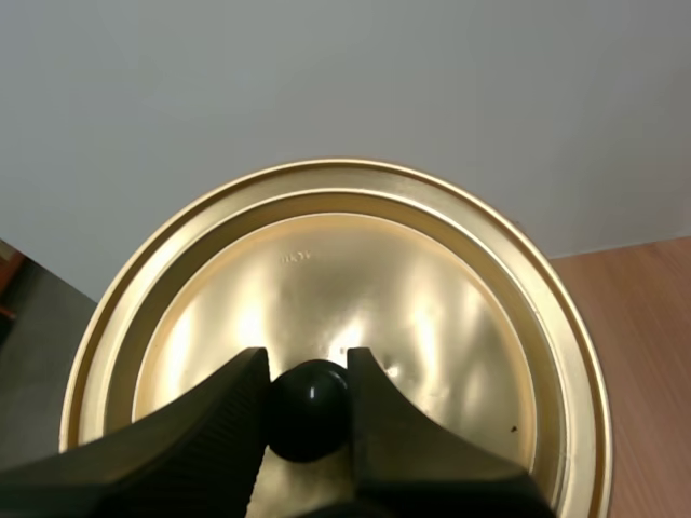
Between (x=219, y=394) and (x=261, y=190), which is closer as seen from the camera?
(x=219, y=394)

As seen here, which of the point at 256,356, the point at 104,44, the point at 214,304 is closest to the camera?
the point at 256,356

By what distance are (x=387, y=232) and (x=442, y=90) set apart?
214 mm

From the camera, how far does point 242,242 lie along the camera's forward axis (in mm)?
161

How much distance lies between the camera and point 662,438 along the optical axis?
0.350 metres

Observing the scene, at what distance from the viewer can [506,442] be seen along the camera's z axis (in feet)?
0.432

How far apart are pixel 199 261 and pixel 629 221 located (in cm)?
45.4

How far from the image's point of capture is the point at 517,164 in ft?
1.258

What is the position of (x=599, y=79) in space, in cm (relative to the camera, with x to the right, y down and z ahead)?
(19.0, -13.8, 32.0)

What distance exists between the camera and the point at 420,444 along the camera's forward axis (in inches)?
2.55

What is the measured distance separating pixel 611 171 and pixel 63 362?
5.561 feet

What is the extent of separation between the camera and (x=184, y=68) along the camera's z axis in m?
0.305

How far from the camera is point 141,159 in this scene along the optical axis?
372mm

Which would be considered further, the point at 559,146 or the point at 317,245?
the point at 559,146

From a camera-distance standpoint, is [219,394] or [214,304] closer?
[219,394]

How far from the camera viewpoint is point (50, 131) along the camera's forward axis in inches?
13.51

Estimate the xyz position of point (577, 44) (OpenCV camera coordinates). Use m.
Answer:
(0.162, -0.154, 0.300)

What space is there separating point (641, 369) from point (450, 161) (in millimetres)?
263

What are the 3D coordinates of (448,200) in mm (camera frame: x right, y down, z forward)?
(34, -21, 150)

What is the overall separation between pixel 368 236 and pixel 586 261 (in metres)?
0.409

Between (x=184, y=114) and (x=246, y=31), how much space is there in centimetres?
9.0

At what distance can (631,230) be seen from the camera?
0.452 meters

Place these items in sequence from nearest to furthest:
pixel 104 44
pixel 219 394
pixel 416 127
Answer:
pixel 219 394 → pixel 104 44 → pixel 416 127
